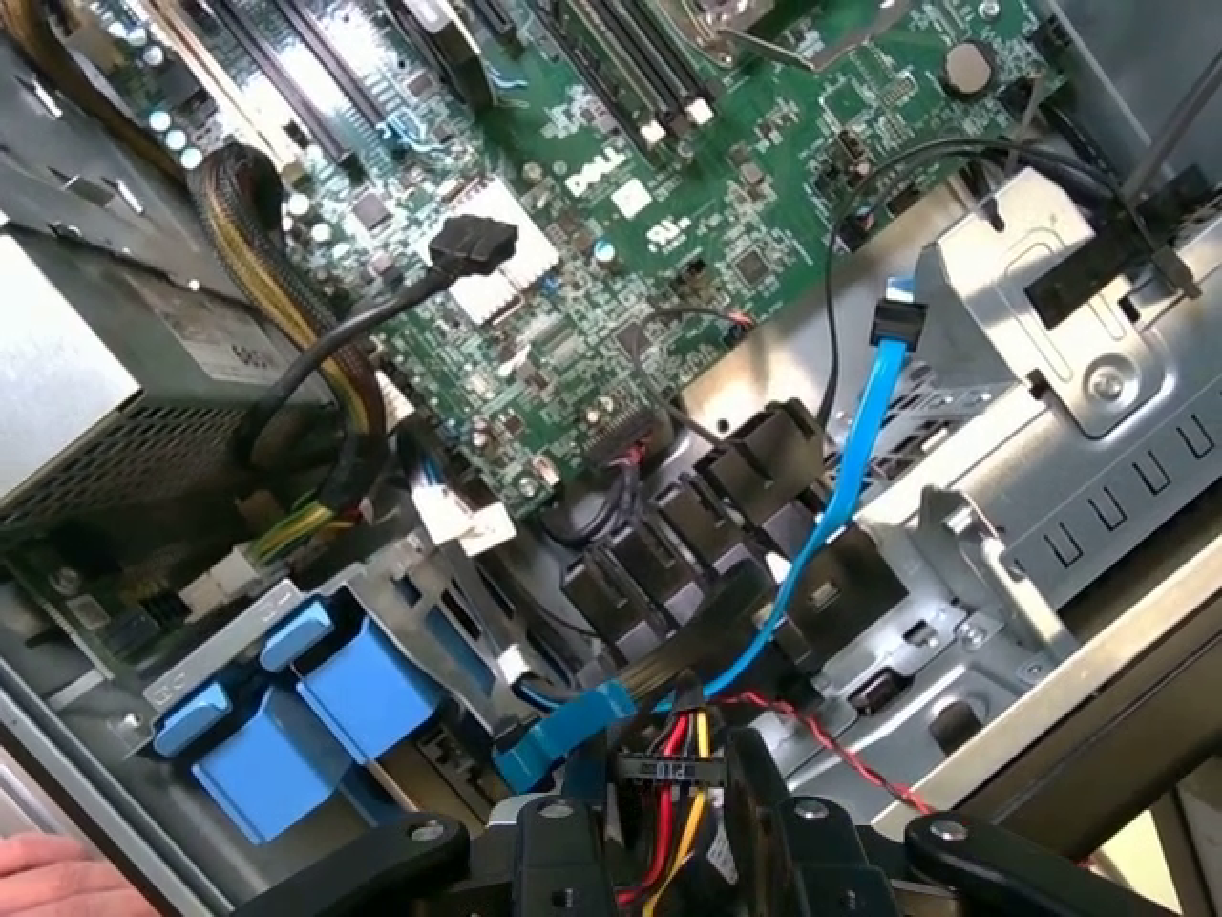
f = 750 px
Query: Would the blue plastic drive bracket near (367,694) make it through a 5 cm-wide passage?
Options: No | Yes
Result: Yes
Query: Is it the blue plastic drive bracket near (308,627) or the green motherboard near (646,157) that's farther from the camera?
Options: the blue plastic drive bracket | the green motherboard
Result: the green motherboard
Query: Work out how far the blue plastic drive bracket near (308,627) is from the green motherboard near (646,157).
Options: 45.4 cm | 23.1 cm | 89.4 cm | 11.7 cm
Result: 23.1 cm
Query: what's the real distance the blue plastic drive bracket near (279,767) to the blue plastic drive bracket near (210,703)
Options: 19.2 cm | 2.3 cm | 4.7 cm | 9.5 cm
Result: 2.3 cm
